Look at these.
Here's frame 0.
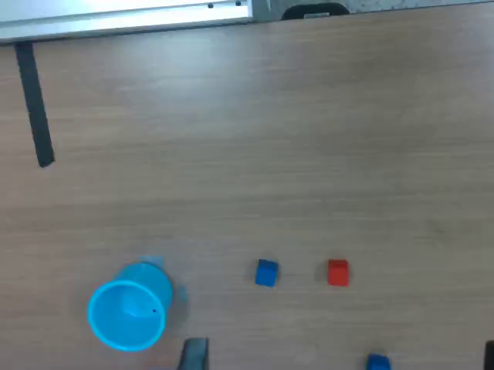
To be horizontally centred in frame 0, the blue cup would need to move right.
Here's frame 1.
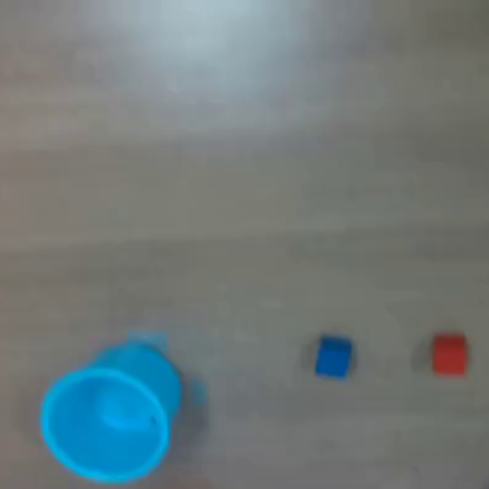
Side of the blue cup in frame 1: left.
